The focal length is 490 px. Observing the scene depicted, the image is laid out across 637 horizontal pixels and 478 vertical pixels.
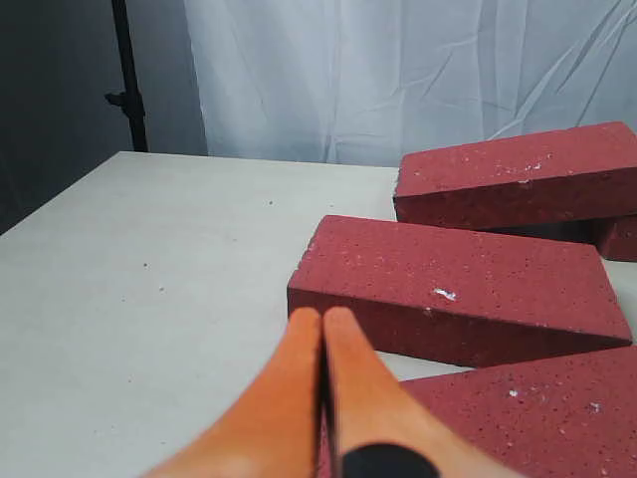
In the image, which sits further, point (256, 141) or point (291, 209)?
point (256, 141)

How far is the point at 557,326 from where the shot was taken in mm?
336

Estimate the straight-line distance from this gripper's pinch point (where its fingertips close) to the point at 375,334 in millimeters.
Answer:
263

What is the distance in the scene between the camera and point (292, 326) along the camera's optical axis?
0.105 m

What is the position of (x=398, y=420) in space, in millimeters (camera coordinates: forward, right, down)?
(71, 12, 29)

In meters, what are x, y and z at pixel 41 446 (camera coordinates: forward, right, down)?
(0.312, -0.174, 0.145)

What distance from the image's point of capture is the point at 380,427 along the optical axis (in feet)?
0.226

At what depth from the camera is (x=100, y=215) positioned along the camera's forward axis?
573 mm

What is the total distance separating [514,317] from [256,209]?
33.2 cm

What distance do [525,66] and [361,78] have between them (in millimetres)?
211

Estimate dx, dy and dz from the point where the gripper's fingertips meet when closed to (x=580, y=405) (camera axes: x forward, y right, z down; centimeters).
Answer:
(15.6, 14.5, 7.3)

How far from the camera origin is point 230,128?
74.0 centimetres

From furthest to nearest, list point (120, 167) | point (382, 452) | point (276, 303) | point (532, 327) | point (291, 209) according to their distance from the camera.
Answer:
point (120, 167), point (291, 209), point (276, 303), point (532, 327), point (382, 452)

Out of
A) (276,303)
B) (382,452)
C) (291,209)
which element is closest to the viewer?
(382,452)

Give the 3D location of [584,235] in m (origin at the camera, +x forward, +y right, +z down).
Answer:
(0.519, 0.281, 0.020)

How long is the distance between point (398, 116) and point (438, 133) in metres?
0.063

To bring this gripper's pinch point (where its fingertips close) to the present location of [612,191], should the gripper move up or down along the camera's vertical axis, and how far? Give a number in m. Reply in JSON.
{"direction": "up", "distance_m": 0.054}

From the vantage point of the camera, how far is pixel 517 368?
0.300 m

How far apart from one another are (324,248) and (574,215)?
0.243 metres

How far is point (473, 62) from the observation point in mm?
647

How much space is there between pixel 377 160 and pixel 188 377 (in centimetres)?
45.8

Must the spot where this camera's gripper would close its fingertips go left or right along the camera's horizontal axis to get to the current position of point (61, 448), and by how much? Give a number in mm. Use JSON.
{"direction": "left", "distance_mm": 163}

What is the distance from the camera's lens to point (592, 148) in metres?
0.483

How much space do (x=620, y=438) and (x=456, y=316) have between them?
0.389ft

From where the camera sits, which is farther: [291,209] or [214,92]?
[214,92]

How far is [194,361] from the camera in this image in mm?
374

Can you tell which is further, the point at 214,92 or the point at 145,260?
the point at 214,92
